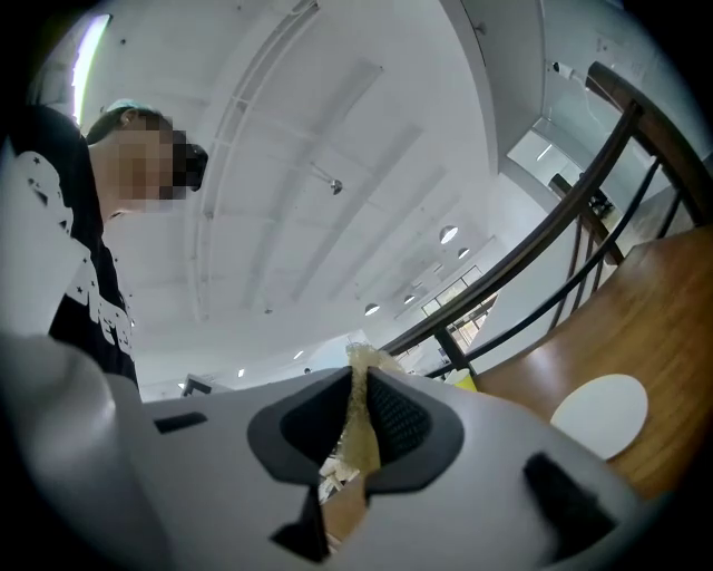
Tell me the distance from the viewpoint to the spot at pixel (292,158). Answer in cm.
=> Around 207.3 centimetres.
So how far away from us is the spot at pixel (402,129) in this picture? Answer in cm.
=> 244.3 centimetres from the camera.
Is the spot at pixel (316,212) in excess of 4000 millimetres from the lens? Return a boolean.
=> False
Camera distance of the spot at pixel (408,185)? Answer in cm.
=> 356.2 centimetres or so.
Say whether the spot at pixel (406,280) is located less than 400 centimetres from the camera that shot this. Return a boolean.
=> False
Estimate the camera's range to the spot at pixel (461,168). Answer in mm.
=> I'd say 2810 millimetres.
